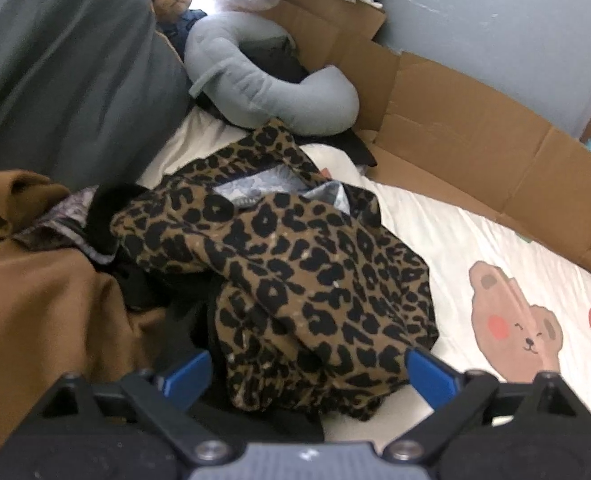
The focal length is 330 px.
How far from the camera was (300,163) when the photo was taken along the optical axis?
0.431m

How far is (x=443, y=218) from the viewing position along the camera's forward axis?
1.676ft

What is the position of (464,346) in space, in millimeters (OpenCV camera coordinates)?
(219, 134, 375)

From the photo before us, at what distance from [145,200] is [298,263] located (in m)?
0.177

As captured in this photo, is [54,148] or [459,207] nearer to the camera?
[54,148]

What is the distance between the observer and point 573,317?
0.418m

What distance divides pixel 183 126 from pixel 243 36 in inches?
7.28

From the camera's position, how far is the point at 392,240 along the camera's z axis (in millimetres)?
374

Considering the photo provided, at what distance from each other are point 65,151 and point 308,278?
31.9 cm

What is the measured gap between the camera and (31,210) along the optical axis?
0.760 ft

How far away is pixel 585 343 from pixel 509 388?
54.6 centimetres

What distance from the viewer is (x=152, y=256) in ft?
0.801

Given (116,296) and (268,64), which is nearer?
(116,296)

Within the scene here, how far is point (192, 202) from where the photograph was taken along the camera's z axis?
0.285 meters

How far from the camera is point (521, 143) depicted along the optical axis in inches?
18.75

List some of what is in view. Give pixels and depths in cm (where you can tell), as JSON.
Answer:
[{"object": "crumpled leopard-print garment", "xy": [293, 263], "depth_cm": 23.5}, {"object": "brown garment", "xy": [21, 281]}]

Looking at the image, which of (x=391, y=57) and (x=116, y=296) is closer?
(x=116, y=296)

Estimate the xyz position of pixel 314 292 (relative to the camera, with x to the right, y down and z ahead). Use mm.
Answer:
(12, 35, 219)
